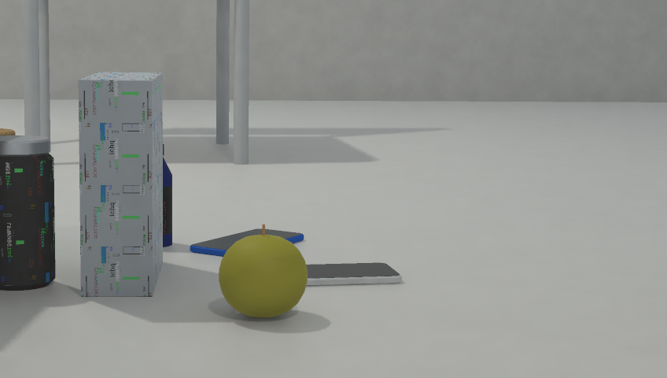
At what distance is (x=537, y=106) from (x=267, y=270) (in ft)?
10.18

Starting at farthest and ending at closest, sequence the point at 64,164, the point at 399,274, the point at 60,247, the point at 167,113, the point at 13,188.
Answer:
the point at 167,113, the point at 64,164, the point at 60,247, the point at 399,274, the point at 13,188

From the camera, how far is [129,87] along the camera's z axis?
1159mm

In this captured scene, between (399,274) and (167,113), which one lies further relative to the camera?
(167,113)

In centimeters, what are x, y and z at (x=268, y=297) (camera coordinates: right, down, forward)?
(-5.7, 9.5, 107.9)

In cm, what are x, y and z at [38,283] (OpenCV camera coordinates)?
(-29.1, 9.3, 120.9)

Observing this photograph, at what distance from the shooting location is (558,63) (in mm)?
4331

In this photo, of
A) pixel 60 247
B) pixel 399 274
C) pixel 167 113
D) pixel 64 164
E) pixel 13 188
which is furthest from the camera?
pixel 167 113

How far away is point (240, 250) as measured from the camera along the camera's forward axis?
3.575 ft

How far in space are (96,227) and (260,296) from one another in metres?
0.20

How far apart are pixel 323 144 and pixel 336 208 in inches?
36.66

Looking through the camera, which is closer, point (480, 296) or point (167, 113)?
point (480, 296)

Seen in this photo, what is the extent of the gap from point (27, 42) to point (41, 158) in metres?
1.05

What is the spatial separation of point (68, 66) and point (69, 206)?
2375mm

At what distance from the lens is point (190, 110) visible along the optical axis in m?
3.64

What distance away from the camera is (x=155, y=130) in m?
1.22

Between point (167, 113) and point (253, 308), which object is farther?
point (167, 113)

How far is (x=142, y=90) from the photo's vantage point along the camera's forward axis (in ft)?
3.81

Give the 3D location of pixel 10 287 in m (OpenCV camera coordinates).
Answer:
(-0.316, 0.097, 1.201)

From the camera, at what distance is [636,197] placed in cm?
194.0

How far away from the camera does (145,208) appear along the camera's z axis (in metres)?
1.18

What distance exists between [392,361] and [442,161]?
1.44 m

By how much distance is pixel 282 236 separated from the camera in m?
1.49
